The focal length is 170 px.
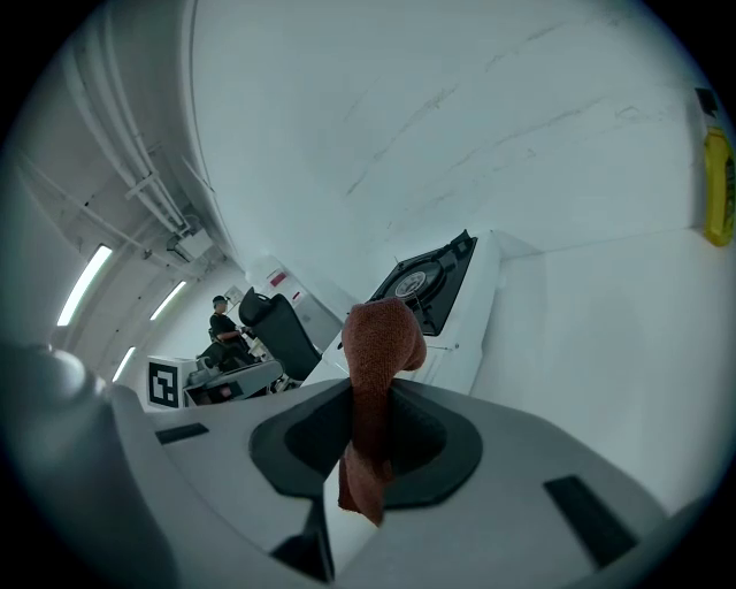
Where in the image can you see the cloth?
[378, 346]

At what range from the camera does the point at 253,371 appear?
19.4cm

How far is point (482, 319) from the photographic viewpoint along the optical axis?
0.21 m

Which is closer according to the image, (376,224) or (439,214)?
(439,214)

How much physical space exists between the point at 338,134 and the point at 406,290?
37.3 centimetres

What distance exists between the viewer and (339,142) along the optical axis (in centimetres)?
31.2

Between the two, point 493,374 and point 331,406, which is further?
point 493,374

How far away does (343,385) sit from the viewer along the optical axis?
9.0 cm

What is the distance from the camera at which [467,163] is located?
22.3 centimetres

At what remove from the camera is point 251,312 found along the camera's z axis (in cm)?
93.1

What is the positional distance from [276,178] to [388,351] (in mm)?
734

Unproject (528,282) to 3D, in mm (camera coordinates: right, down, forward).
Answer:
(262, -21, 228)

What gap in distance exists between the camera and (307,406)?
6.7cm

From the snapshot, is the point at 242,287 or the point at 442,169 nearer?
the point at 442,169

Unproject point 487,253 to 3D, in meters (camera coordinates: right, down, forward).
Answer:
(0.195, -0.069, 0.254)

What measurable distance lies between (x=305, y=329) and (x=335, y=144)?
4.297 ft

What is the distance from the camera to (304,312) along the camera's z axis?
1382 millimetres

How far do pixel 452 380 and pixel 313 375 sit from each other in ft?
1.41

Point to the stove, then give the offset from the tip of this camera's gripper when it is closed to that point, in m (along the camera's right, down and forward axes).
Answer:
[431, 282], offset (0.103, -0.073, 0.156)
